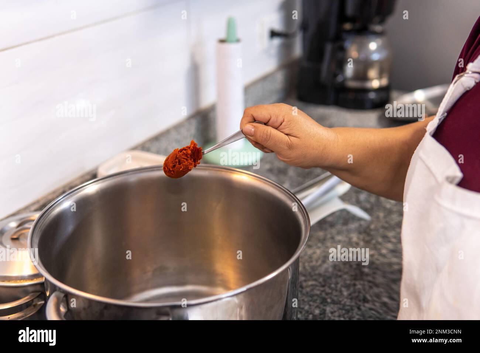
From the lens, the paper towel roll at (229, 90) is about 1.80 m away.
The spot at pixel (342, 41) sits 2.02 m from the camera.
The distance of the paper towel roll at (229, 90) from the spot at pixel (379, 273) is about 0.57 m.
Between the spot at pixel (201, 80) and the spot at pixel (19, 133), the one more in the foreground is the spot at pixel (19, 133).
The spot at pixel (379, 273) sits 1.51 m from the camera.
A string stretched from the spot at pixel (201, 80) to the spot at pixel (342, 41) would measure 0.41 m.
